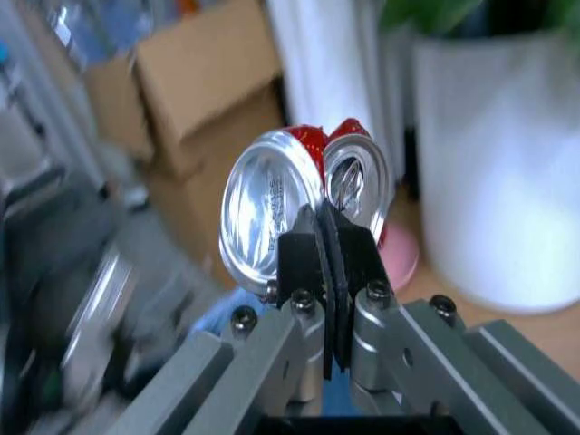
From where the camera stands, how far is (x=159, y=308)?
0.84m

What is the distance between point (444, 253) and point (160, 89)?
70.0 cm

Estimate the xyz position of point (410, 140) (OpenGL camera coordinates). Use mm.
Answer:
(431, 205, -1020)

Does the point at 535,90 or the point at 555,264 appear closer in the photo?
the point at 535,90

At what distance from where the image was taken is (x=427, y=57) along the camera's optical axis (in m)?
0.55

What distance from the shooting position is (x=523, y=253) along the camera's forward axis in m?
0.55

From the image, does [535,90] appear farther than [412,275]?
No

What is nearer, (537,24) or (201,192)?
(537,24)

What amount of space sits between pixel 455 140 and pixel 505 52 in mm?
140

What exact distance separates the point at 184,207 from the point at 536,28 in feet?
2.66

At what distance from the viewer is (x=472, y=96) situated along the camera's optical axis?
484 mm

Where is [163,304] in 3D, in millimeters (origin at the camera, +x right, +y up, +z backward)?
(-363, -187, -852)

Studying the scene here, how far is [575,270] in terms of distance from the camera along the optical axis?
0.55 meters

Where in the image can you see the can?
(290, 189)

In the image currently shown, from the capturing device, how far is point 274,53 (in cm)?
77.0

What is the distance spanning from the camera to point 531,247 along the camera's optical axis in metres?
0.54

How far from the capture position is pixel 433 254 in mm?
723

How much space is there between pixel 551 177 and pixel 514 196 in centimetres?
5.3
